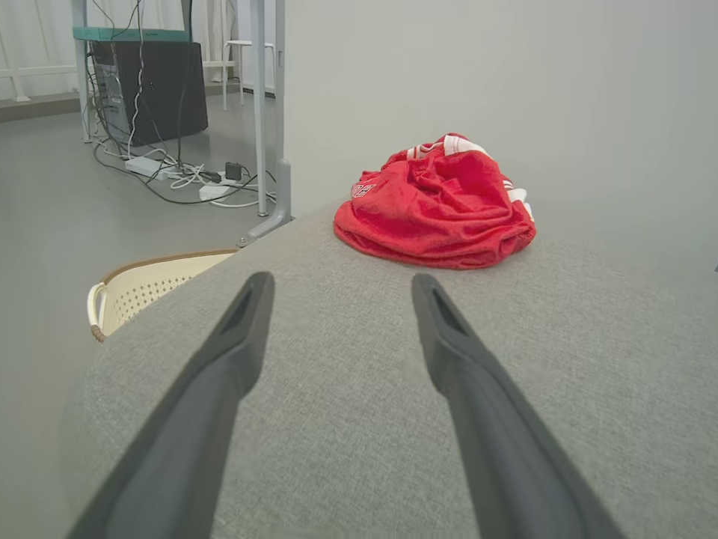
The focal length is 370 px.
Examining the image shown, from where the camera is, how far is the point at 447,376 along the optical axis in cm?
8.0

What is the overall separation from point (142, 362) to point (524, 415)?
255 mm

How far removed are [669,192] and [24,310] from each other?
1413mm

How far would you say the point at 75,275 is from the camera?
3.262 ft

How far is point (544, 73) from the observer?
65.1cm

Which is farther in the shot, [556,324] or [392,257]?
[392,257]

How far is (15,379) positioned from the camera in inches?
27.94

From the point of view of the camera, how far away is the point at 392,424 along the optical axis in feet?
0.712

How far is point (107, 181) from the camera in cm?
150.2

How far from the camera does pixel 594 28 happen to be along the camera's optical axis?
589 millimetres

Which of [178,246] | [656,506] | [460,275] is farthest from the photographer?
[178,246]

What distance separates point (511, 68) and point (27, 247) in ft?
4.613

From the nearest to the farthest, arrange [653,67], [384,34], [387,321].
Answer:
1. [387,321]
2. [653,67]
3. [384,34]

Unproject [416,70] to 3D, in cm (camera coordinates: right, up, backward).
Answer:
(12.2, 41.8, -75.5)

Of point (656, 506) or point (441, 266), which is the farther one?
point (441, 266)

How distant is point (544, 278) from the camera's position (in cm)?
34.8

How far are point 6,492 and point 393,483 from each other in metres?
0.709

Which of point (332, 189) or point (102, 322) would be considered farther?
point (332, 189)

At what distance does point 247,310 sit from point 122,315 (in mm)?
766

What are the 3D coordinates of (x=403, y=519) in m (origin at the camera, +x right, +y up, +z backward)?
(0.022, -0.122, -0.180)

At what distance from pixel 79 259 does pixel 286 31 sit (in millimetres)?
869

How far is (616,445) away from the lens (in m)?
0.209

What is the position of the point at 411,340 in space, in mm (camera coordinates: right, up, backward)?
(38, -51, -268)
